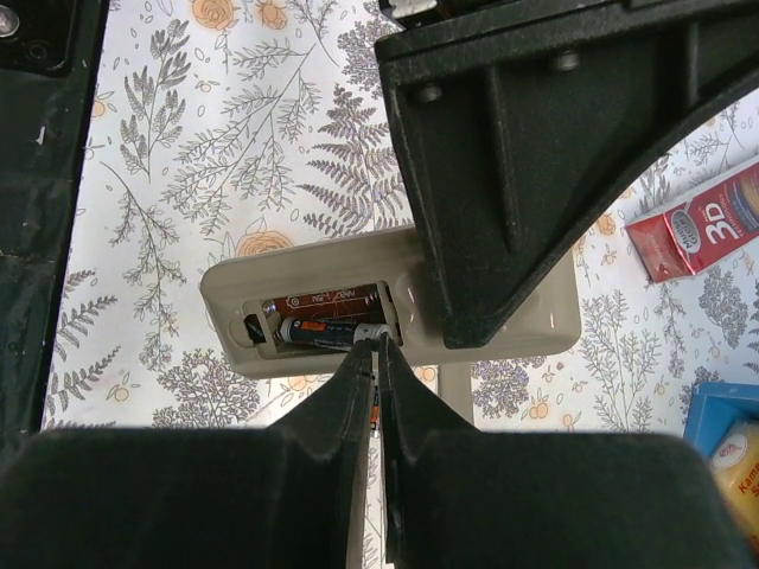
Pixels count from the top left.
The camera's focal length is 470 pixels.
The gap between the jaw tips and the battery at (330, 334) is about 0.018 meters.
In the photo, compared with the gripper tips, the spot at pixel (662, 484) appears lower.
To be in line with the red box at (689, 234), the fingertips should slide 0.246 meters to the right.
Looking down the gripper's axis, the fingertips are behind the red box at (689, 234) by 0.189 meters.
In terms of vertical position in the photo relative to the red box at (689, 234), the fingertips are further down.
